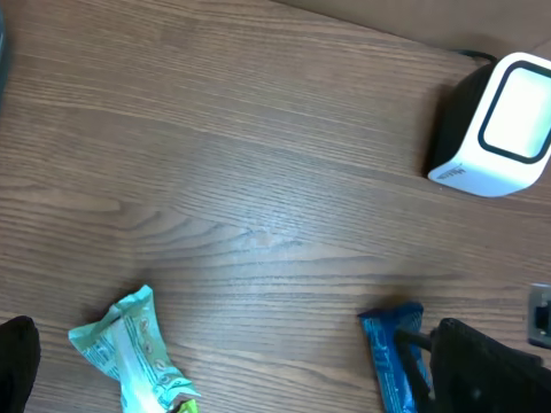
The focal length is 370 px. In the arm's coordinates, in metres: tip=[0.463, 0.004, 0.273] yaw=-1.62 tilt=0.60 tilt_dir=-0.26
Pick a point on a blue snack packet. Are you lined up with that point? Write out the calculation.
Blue snack packet: at (397, 391)
Spot straight below the gripper: (187, 277)
Offset right in the picture ≈ 0.031 m
Offset up in the picture ≈ -0.005 m
Picture right, in the arm's axes = (cos(yaw), sin(yaw)) = (cos(-1.62), sin(-1.62)) = (-0.049, -0.999)
Picture up, in the arm's axes = (-sin(yaw), cos(yaw)) = (0.999, -0.049)
Move = offset right · picture right + offset up · picture up = 0.031 · (-0.049, -0.999) + (-0.005) · (0.999, -0.049) = (-0.007, -0.031) m
New position = tip + move = (0.463, 0.004) + (-0.007, -0.031) = (0.456, -0.027) m
Length of the move = √((-0.007)² + (-0.031)²) = 0.032 m
Lined up (within 0.02 m)? 0.032 ≥ 0.02, so no
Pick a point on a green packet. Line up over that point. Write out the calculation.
Green packet: at (119, 343)
Spot straight below the gripper: (187, 277)
Offset right in the picture ≈ -0.056 m
Offset up in the picture ≈ -0.054 m
Picture right, in the arm's axes = (cos(yaw), sin(yaw)) = (cos(-1.62), sin(-1.62)) = (-0.049, -0.999)
Picture up, in the arm's axes = (-sin(yaw), cos(yaw)) = (0.999, -0.049)
Move = offset right · picture right + offset up · picture up = -0.056 · (-0.049, -0.999) + (-0.054) · (0.999, -0.049) = (-0.051, 0.059) m
New position = tip + move = (0.463, 0.004) + (-0.051, 0.059) = (0.412, 0.063) m
Length of the move = √((-0.051)² + 0.059²) = 0.078 m
Lined up to begin with (within 0.02 m)? 0.078 ≥ 0.02, so no
